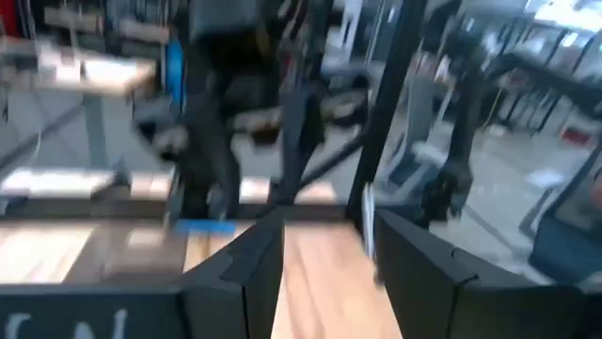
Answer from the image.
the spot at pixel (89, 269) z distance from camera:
44.4cm
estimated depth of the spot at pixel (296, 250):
62.8cm
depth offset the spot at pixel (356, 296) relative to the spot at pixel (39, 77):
-93.6cm
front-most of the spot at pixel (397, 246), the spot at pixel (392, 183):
The spot at pixel (397, 246)
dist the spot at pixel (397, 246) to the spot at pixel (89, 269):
51.0cm
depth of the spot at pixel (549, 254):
138.3cm
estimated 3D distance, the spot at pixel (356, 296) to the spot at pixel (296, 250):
14.8cm
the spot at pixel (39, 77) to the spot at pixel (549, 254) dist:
257.8cm
